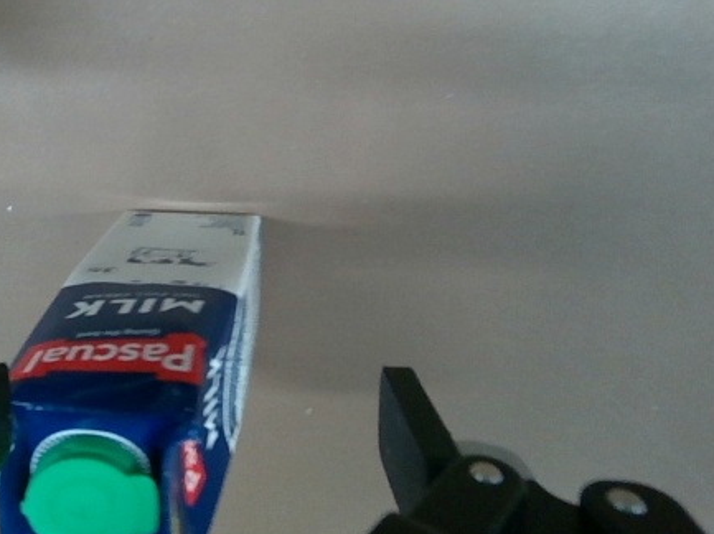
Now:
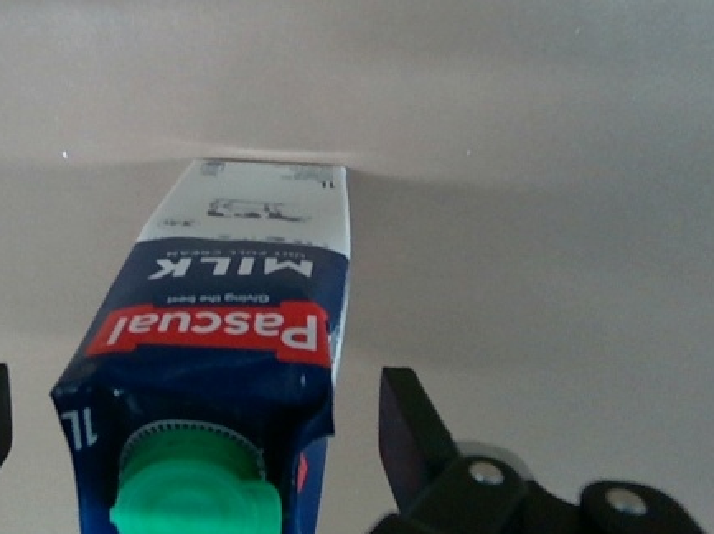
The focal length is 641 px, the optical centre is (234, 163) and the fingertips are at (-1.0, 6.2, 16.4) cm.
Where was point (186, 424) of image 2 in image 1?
[84, 434]
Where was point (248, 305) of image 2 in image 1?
[141, 337]
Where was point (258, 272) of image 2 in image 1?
[155, 310]
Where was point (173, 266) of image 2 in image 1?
[88, 307]
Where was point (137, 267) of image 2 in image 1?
[59, 309]
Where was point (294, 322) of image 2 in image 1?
[174, 349]
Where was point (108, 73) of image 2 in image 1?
[47, 136]
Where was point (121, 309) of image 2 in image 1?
[40, 343]
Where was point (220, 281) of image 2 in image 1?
[122, 318]
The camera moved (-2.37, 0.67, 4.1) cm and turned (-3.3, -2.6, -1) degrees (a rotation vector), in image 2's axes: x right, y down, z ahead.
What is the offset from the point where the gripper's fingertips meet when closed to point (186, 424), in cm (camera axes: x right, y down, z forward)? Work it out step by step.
In image 1: (84, 434)
Lens distortion: small
With the camera's turn undone = (84, 434) rotated by (3.3, 2.6, 1) degrees = (113, 387)
Parallax in x = 113 - 186 = -73 px
Pixels from centre = 113 - 234 = -121 px
Depth = (focal length * move right - pixels from centre * move ahead) / parallax = (641 * (-2.37) - (-121) * 4.1) / (-73) = (-1519.17 - (-496.1)) / (-73) = -1023.07 / (-73) = 14.0 cm
Right of the camera = (x - centre x) * depth / focal length = (186 - 234) * 14.0 / 641 = -1.0 cm
Down from the camera = (y - centre y) * depth / focal length = (424 - 163) * 14.0 / 641 = 5.7 cm
Offset = (right, down, depth) - fingertips = (-1.0, 5.7, 14.0) - (-1.0, 6.2, 16.4) = (0.0, -0.5, -2.4) cm
Between the fingers? yes
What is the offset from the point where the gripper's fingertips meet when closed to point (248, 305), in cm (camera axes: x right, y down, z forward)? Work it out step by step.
In image 1: (141, 337)
Lens distortion: small
With the camera's turn undone = (141, 337) rotated by (3.3, 2.6, 1) degrees = (169, 296)
Parallax in x = 169 - 248 = -79 px
Pixels from centre = 169 - 234 = -65 px
Depth = (focal length * move right - pixels from centre * move ahead) / parallax = (641 * (-2.37) - (-65) * 4.1) / (-79) = (-1519.17 - (-266.5)) / (-79) = -1252.67 / (-79) = 15.9 cm
Right of the camera = (x - centre x) * depth / focal length = (248 - 234) * 15.9 / 641 = 0.3 cm
Down from the camera = (y - centre y) * depth / focal length = (305 - 163) * 15.9 / 641 = 3.5 cm
Offset = (right, down, depth) - fingertips = (0.3, 3.5, 15.9) - (-1.0, 6.2, 16.4) = (1.3, -2.7, -0.5) cm
Between the fingers? no
